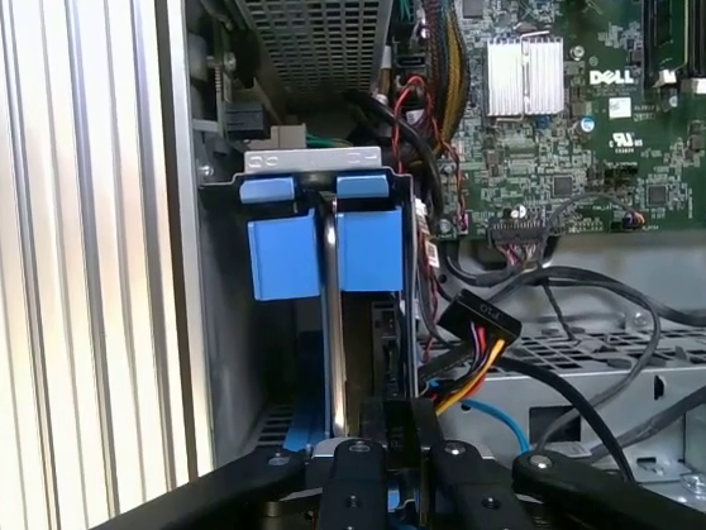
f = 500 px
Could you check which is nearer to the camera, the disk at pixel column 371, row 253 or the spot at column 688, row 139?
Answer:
The disk at pixel column 371, row 253 is closest.
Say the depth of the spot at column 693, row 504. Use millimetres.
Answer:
About 200 mm.
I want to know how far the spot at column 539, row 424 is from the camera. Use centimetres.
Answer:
Its depth is about 22.4 cm.
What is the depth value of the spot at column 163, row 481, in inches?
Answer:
13.0 in, roughly.
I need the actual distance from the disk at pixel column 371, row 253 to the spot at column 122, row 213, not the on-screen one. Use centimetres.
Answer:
Roughly 22.1 cm.
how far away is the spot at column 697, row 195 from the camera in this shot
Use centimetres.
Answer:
Somewhere near 30.0 cm.
